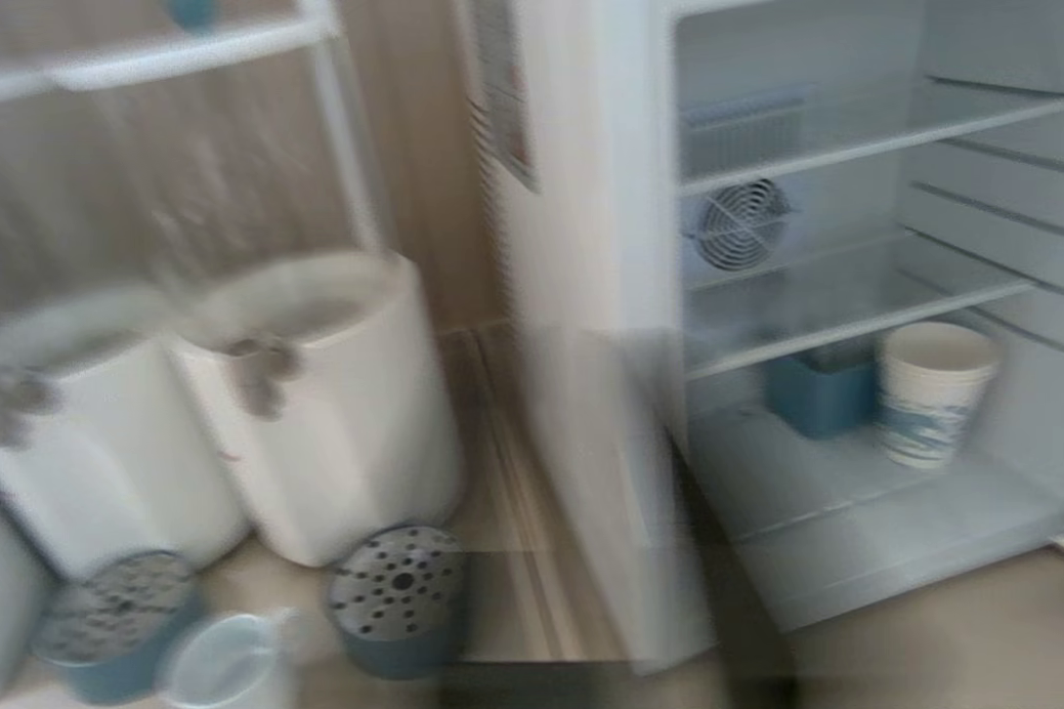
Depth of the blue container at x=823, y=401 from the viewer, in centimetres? 54.2 cm, roughly.
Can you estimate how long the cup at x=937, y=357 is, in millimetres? Around 116 mm, longest side.
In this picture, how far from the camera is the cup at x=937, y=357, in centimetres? Estimated at 50.7 cm.
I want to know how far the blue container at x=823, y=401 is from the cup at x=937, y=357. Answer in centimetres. Just about 8.7 cm.
